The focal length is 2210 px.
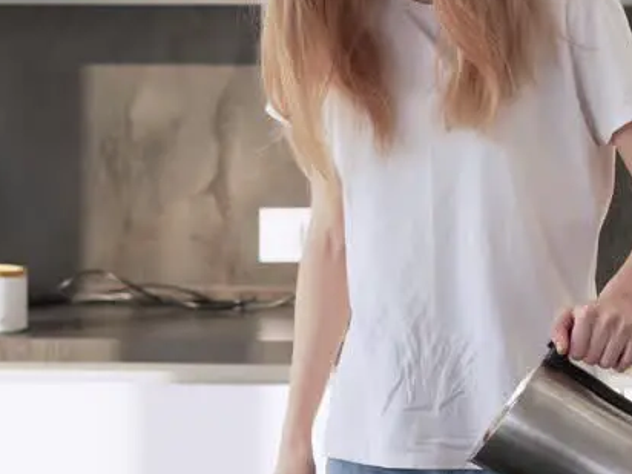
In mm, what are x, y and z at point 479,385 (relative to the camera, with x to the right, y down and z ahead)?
(160, 146, 2169)

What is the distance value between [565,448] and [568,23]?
56cm

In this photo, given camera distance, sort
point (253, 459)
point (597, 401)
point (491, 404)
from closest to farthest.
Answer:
point (597, 401), point (491, 404), point (253, 459)

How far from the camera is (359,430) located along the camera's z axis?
86.9 inches

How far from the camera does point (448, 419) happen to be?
217 centimetres

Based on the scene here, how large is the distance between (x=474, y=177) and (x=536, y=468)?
458 mm

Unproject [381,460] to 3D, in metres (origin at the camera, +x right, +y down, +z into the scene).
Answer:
(0.06, 0.22, 2.19)

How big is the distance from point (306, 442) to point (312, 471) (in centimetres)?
3

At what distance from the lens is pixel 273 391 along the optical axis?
330cm

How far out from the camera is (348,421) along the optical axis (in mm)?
2220

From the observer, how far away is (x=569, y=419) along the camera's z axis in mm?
1767

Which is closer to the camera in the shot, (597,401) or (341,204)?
(597,401)

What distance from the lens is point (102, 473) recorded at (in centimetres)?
332

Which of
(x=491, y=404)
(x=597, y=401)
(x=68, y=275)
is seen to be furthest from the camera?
(x=68, y=275)

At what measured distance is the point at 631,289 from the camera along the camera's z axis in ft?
6.40

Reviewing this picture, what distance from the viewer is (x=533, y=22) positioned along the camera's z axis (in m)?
2.16

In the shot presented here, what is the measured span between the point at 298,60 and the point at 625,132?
0.33 m

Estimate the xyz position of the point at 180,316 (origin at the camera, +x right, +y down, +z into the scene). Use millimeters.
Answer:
(-224, 131, 3648)

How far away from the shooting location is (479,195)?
217cm

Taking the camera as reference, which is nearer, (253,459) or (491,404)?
(491,404)

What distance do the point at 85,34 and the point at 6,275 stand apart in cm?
61

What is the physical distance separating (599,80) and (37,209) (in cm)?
191

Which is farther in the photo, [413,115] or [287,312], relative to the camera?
[287,312]
